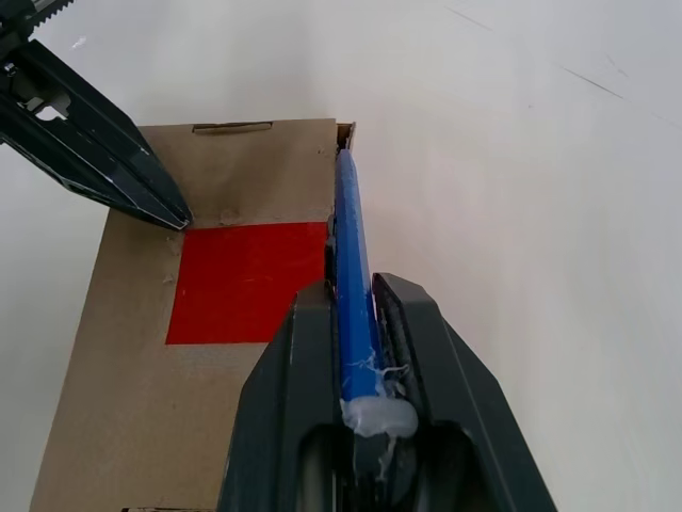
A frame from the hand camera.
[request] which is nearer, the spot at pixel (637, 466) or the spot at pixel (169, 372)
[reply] the spot at pixel (169, 372)
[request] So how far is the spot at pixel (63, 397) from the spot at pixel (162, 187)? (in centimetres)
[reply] ~6.6 cm
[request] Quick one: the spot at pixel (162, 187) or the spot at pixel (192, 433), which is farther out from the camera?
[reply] the spot at pixel (162, 187)
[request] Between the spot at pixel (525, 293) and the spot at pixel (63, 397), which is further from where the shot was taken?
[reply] the spot at pixel (525, 293)
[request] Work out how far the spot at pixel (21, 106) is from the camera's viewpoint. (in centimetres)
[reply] ~12.5 cm
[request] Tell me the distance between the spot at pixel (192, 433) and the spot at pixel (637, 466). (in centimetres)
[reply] ~16.8 cm
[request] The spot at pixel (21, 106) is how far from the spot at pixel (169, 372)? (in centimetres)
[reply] ~9.2 cm
